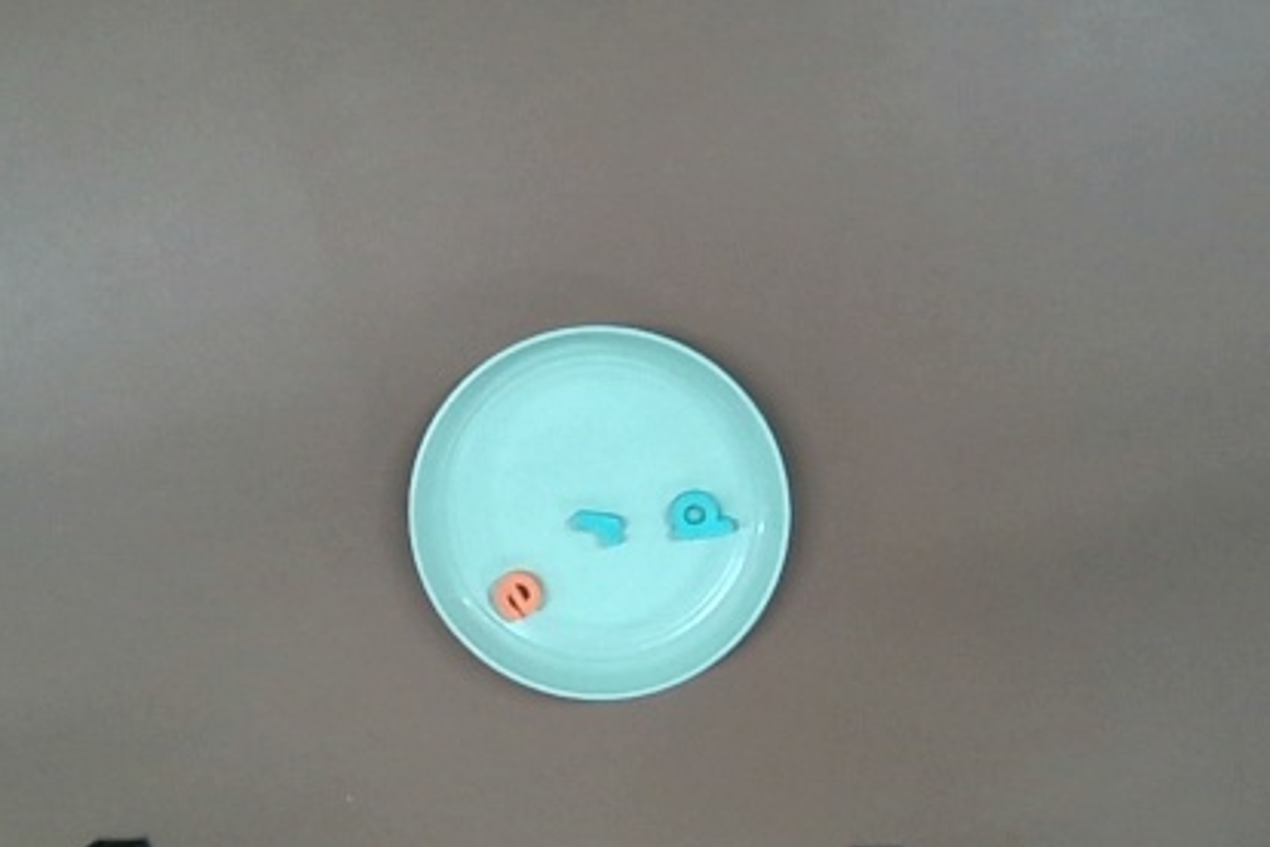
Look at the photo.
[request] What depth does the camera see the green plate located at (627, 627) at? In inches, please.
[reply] roughly 26 inches
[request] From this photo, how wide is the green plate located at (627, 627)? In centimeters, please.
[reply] roughly 20 centimeters
